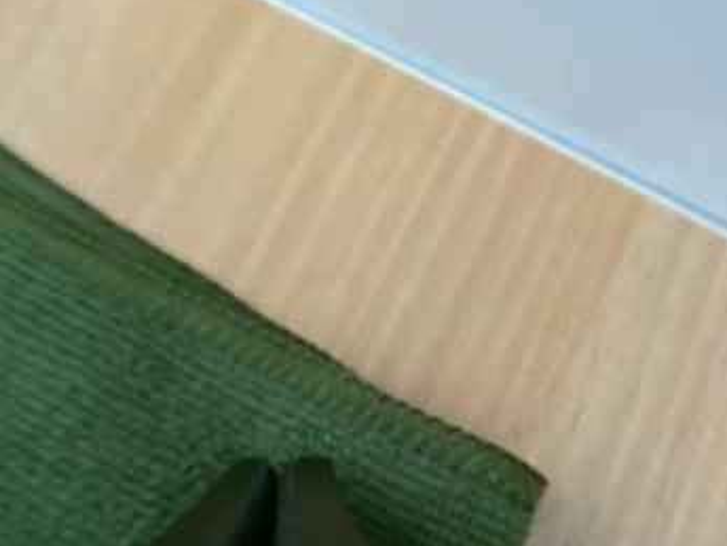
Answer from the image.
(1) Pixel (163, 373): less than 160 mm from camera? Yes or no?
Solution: yes
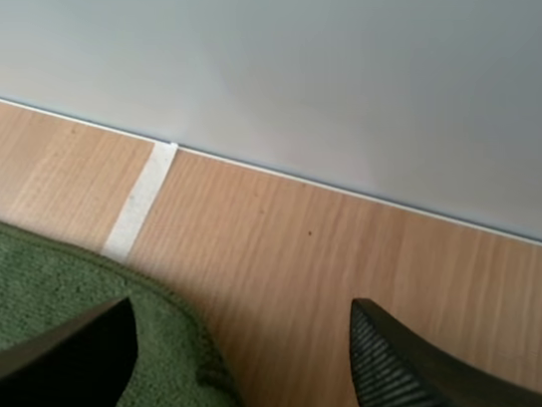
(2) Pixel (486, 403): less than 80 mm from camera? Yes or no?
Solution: yes
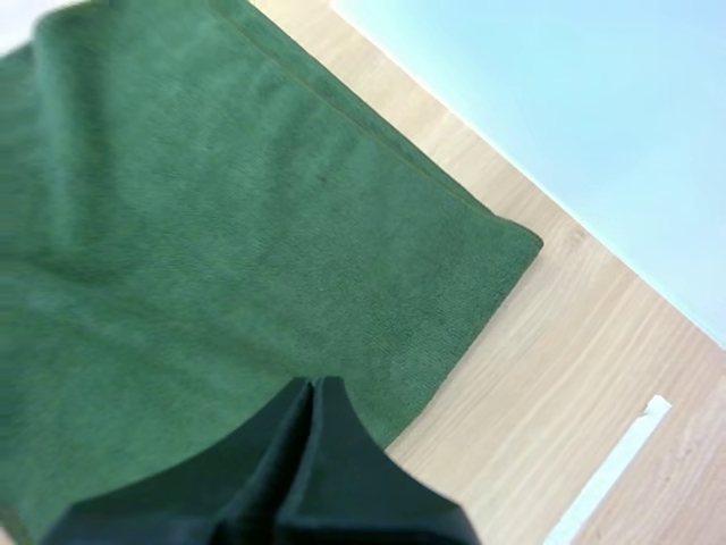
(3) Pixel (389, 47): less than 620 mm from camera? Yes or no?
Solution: yes
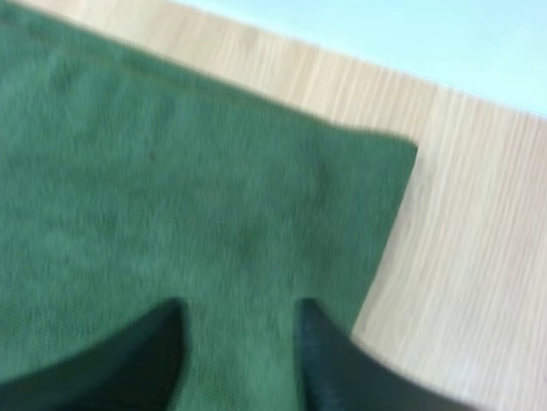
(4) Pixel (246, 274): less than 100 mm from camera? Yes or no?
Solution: no
